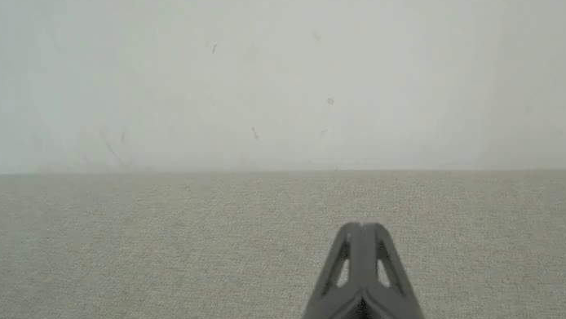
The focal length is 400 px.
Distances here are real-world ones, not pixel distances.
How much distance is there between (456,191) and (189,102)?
42.1cm

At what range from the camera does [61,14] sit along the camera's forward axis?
635 mm

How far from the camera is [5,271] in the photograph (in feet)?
1.25

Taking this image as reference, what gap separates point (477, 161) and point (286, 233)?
34.0 cm

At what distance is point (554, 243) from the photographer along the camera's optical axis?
0.951 ft

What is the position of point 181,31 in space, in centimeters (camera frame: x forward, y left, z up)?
(59.2, 13.4, 17.2)

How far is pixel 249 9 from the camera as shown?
1.798 ft

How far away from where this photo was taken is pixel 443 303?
25.6 centimetres

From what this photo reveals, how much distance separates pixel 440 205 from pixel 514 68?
0.24 m

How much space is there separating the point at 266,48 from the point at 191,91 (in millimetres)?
139

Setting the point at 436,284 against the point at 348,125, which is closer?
the point at 436,284

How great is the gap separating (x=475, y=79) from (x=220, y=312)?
1.371ft

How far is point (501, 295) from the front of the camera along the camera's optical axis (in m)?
0.25

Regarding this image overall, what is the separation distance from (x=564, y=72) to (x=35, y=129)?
32.50 inches

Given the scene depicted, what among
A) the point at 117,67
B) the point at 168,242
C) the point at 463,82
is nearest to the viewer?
the point at 168,242

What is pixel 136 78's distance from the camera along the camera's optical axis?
652 mm

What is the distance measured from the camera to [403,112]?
54.9 cm

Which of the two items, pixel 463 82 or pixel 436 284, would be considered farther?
pixel 463 82

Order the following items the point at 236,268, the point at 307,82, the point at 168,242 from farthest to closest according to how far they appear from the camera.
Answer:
the point at 307,82
the point at 168,242
the point at 236,268

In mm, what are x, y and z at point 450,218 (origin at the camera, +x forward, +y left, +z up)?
(343, -151, -53)

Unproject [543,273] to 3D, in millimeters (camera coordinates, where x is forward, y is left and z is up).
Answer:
(262, -191, -84)

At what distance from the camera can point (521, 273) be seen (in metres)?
0.27
